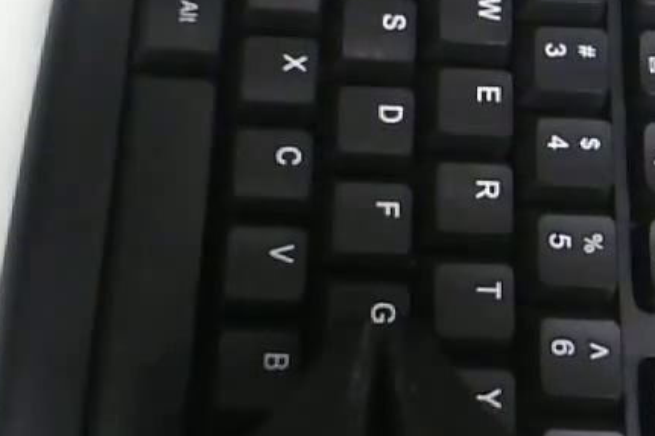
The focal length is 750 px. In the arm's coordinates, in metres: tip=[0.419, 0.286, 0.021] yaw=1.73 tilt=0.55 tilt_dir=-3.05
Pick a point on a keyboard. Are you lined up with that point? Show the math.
Keyboard: pixel (442, 96)
Spot straight below the gripper: (374, 405)
Offset right in the picture ≈ 0.012 m
Offset up in the picture ≈ 0.058 m
Picture right, in the arm's axes = (cos(yaw), sin(yaw)) = (cos(1.73), sin(1.73)) = (-0.159, 0.987)
Picture up, in the arm's axes = (-sin(yaw), cos(yaw)) = (-0.987, -0.159)
Move = offset right × picture right + offset up × picture up = 0.012 × (-0.159, 0.987) + 0.058 × (-0.987, -0.159) = (-0.059, 0.003) m
New position = tip + move = (0.419, 0.286) + (-0.059, 0.003) = (0.360, 0.289) m
Distance to move = √((-0.059)² + 0.003²) = 0.059 m
Lined up (within 0.02 m)? 0.059 ≥ 0.02, so no
